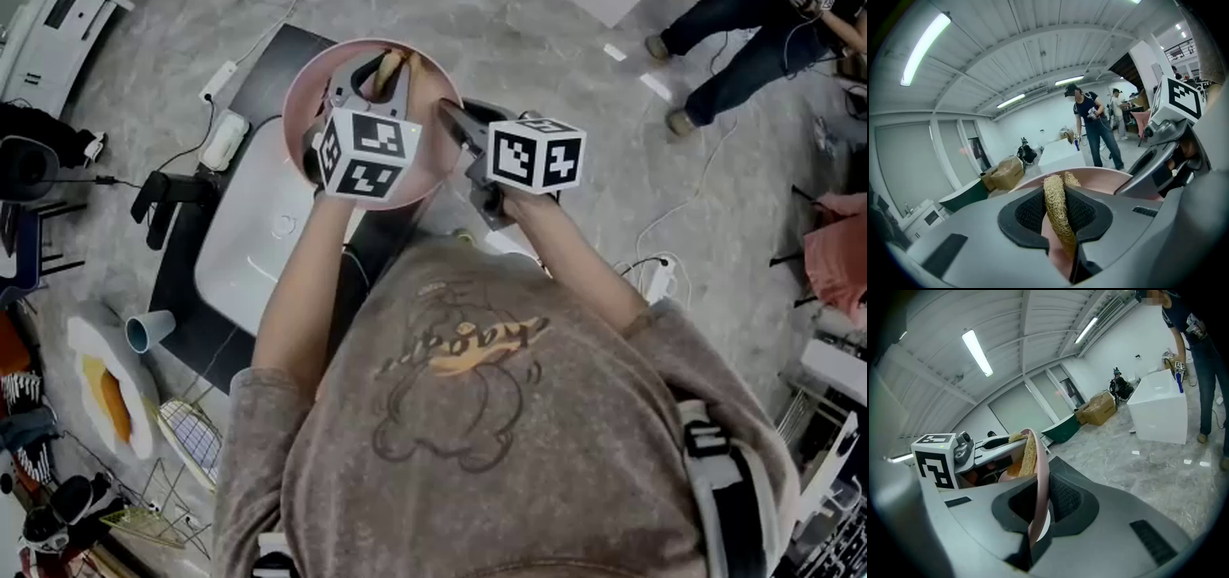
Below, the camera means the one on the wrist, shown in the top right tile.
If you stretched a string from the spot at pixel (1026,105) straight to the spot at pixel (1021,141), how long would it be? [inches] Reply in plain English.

The straight-line distance between the spot at pixel (1026,105) and the spot at pixel (1021,141) is 73.2 in.

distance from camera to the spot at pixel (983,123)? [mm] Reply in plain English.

The camera sees the spot at pixel (983,123) at a depth of 3150 mm.

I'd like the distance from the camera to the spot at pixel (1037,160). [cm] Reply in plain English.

Measured from the camera, the spot at pixel (1037,160) is 342.6 cm away.

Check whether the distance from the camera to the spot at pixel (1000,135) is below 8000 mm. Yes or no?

yes

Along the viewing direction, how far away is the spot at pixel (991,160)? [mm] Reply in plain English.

From the viewpoint of this photo, the spot at pixel (991,160) is 3089 mm away.

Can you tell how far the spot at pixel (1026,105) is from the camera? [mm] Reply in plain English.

The camera is separated from the spot at pixel (1026,105) by 3754 mm.

